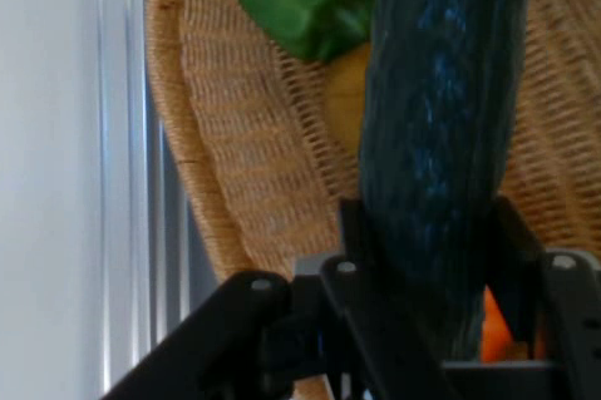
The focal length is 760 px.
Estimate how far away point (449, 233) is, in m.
0.163
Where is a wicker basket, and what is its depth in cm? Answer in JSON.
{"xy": [595, 179], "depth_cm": 38.6}
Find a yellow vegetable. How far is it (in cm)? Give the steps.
Position in the image: (344, 88)
Opposite edges: (339, 142), (349, 53)
Size in pixels = √((349 - 339)² + (142 - 53)²) = 90 px
Actual size ≈ 4.9 cm
Distance = focal length · actual size / size in pixels = 760 · 4.9 / 90 = 41.4 cm
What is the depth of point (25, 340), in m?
0.591
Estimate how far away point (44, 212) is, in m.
0.612
